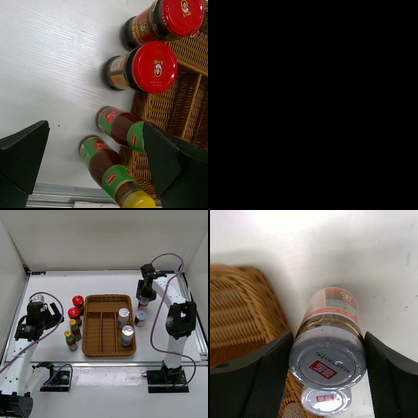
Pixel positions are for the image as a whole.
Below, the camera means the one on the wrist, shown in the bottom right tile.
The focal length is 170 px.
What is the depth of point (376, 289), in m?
0.236
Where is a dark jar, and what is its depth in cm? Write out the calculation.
Position in the image: (330, 323)
Opposite edges: (294, 342), (361, 335)
Size in the image = sqrt((361 - 294)**2 + (342 - 335)**2) = 67 px
Actual size ~ 5.3 cm
Distance = focal length * actual size / size in the image = 170 * 5.3 / 67 = 13.4 cm
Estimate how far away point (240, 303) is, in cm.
23.6
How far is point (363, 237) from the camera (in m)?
0.206
